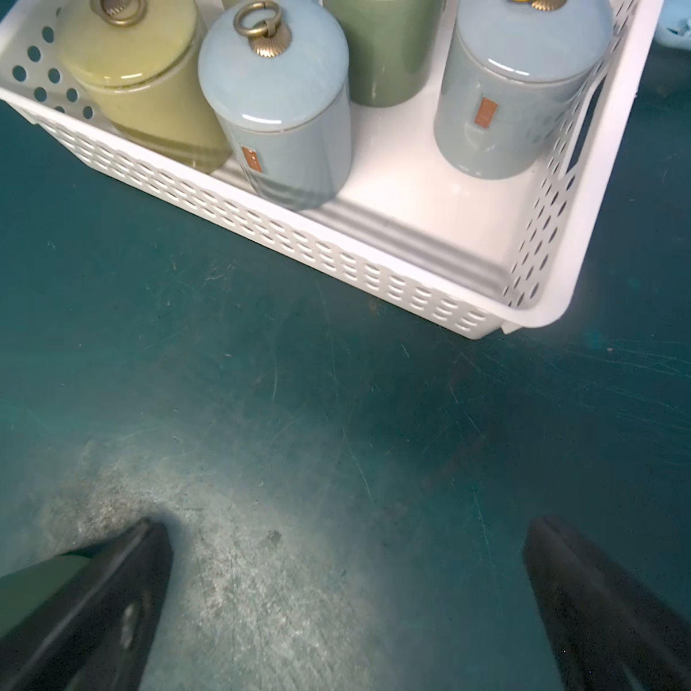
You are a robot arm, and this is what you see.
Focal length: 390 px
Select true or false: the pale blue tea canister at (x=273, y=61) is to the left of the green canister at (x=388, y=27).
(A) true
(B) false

(A)

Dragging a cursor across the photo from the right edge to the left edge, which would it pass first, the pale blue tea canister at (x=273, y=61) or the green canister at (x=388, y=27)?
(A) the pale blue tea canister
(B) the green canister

(B)

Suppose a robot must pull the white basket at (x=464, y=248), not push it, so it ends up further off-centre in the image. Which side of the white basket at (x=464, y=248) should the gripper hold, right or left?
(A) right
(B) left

(A)

